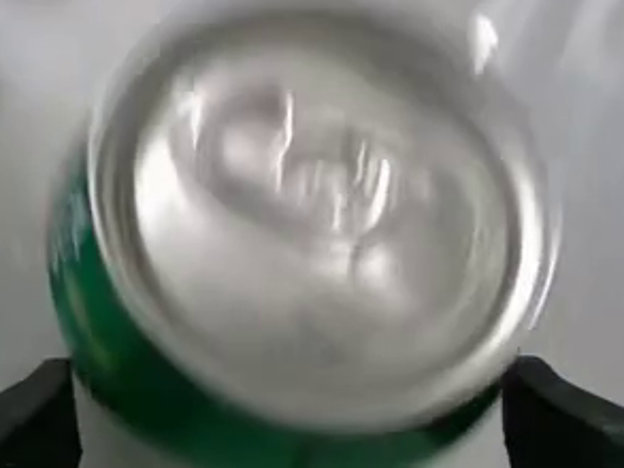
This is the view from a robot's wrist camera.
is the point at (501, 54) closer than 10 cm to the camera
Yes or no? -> no
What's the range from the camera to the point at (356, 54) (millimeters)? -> 109 mm
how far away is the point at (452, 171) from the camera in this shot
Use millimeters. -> 107 mm
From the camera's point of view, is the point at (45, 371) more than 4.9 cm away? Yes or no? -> yes
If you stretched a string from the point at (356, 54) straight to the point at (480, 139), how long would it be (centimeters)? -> 2.3 cm
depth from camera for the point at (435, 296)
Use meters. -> 0.100 m
